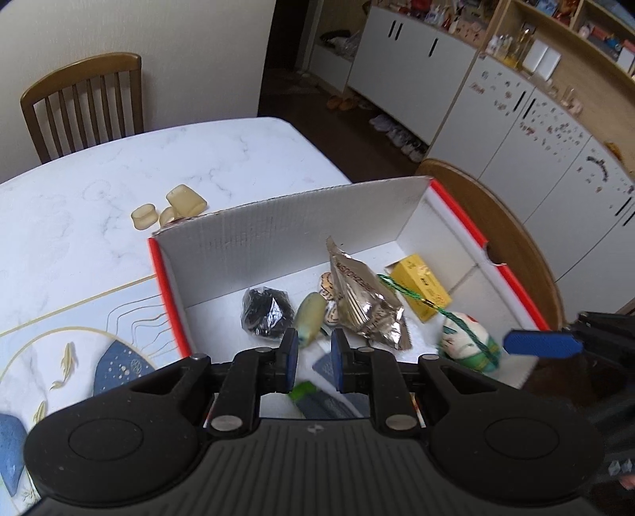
Query: What is the position of the foil wrapper in cm, measured from the camera along the axes x forward, y left, z up?
Result: [23.0, -4.3, -3.5]
